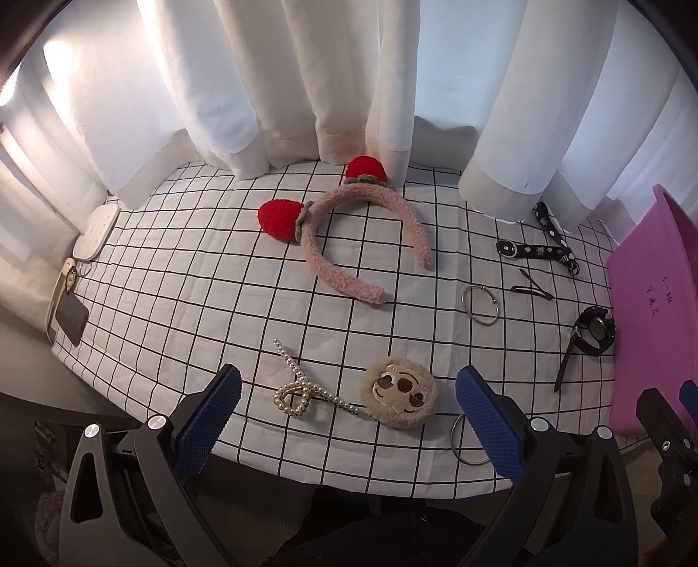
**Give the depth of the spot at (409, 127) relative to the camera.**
27.4 centimetres.

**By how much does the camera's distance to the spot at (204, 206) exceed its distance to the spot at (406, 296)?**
7.3 centimetres.

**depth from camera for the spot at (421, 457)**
23.4 centimetres.

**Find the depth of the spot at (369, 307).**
30.3 centimetres.

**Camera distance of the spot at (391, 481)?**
22.3 centimetres.

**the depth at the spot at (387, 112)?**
25.5 centimetres.

